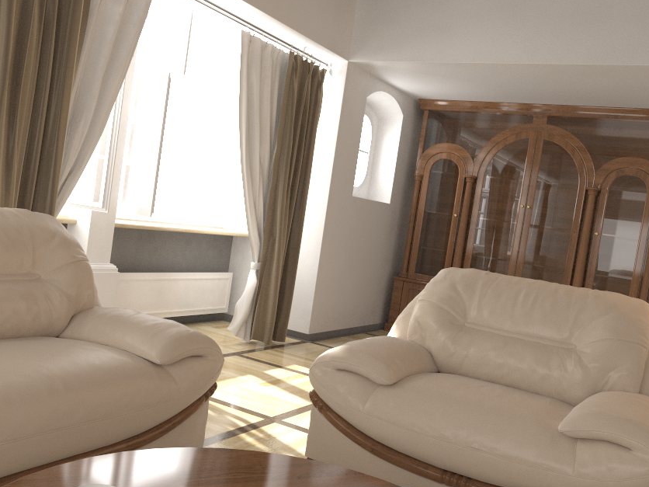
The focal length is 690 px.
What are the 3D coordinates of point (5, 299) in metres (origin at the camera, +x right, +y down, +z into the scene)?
(-1.11, 0.19, 2.37)

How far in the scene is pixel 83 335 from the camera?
2568 mm

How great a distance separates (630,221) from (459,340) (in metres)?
3.55

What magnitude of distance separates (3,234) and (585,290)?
93.1 inches

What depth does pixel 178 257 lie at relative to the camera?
5.48 metres

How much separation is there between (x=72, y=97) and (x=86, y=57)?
0.85 feet

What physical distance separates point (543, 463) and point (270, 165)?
3.38 m

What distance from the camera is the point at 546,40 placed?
482cm

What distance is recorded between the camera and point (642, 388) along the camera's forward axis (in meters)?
2.72

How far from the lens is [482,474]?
236 cm

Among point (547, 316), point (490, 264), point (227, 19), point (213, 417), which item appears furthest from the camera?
point (490, 264)

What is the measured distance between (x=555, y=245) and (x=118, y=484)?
5.27 m

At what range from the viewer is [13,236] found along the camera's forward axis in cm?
252

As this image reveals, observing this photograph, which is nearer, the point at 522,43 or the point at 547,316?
the point at 547,316

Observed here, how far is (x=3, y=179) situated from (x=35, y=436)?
64.0 inches

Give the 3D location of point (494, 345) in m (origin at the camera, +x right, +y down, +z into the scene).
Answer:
(0.71, 0.43, 2.89)

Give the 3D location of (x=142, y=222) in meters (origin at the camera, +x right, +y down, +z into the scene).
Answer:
(-1.35, -0.16, 5.08)

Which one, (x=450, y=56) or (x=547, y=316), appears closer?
(x=547, y=316)

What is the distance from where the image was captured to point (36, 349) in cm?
222

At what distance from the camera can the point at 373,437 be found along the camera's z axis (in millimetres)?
2581

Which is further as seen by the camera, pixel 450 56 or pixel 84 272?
pixel 450 56

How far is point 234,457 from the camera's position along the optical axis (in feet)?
5.83

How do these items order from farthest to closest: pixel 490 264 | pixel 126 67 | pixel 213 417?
pixel 490 264 > pixel 126 67 > pixel 213 417
